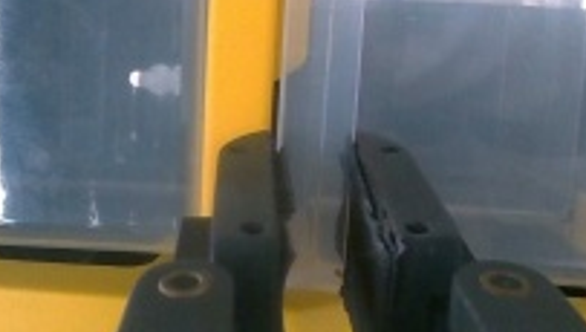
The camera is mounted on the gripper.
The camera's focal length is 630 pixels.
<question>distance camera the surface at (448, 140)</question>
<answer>Around 3.9 in</answer>
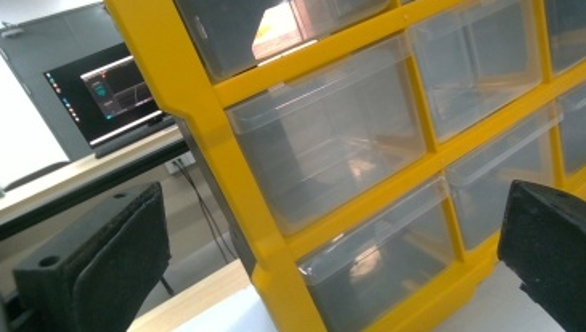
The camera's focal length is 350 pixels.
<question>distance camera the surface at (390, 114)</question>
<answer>Around 8.5 in</answer>
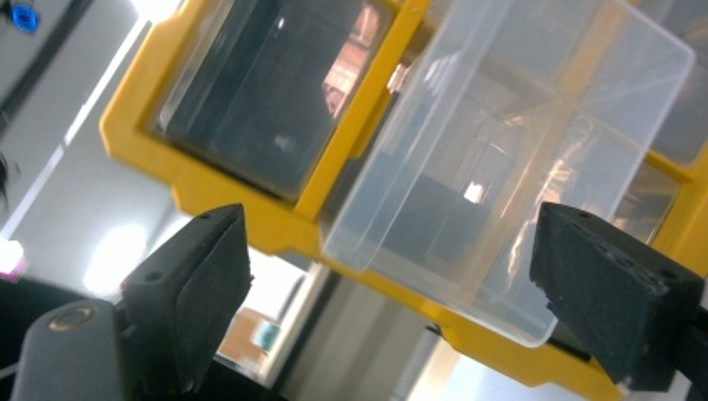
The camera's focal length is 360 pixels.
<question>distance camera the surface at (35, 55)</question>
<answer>Around 58.9 in</answer>
